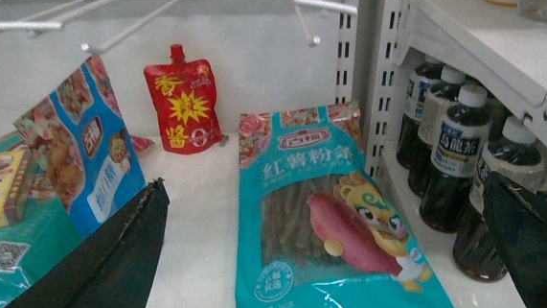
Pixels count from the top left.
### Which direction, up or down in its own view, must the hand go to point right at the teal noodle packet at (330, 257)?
down

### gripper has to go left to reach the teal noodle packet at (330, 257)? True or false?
false

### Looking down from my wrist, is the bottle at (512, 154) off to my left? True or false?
false

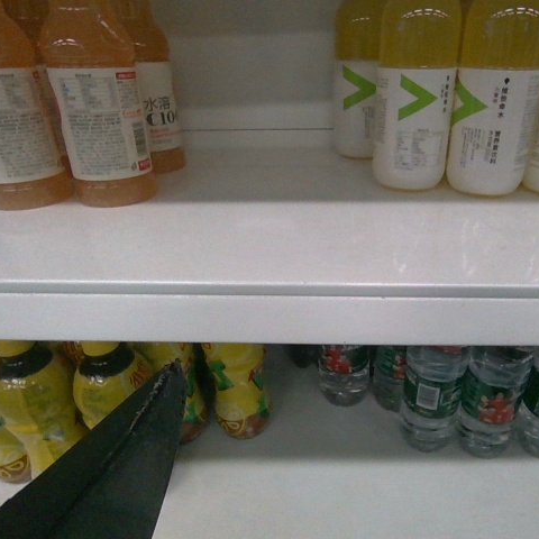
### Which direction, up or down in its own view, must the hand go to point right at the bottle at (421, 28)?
up

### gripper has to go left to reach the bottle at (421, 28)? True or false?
false

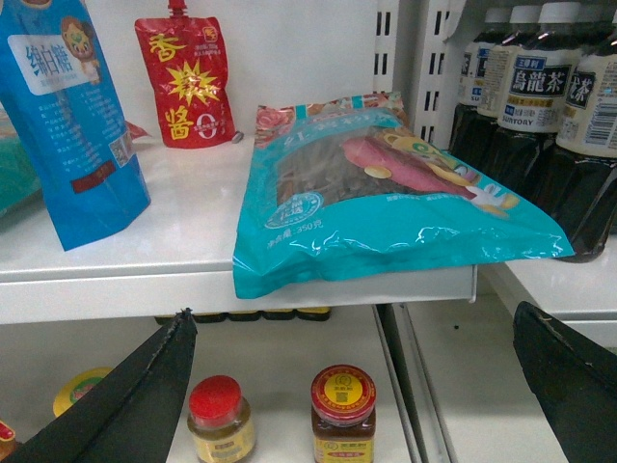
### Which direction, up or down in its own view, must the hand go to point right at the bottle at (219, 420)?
down

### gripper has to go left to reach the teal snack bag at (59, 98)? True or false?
true

